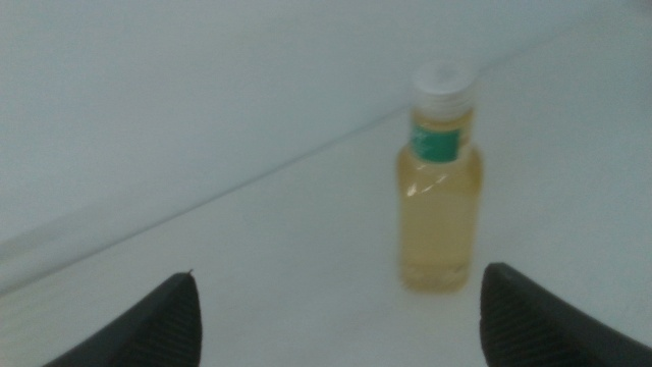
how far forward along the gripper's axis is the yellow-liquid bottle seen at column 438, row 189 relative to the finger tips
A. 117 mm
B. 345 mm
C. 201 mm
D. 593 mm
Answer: C.
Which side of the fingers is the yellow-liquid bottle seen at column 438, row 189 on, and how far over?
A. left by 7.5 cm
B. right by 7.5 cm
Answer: B.
